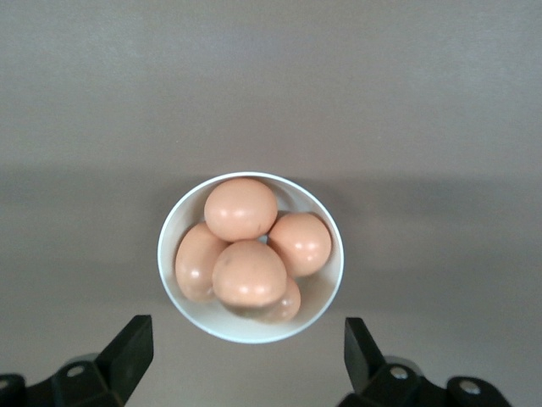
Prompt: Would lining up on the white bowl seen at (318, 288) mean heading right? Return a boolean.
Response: True

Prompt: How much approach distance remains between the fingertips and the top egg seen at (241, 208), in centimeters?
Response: 3.8

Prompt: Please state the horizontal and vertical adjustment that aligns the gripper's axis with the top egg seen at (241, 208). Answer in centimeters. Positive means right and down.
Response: (-0.7, -5.4)

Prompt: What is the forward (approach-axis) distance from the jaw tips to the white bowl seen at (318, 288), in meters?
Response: 0.062

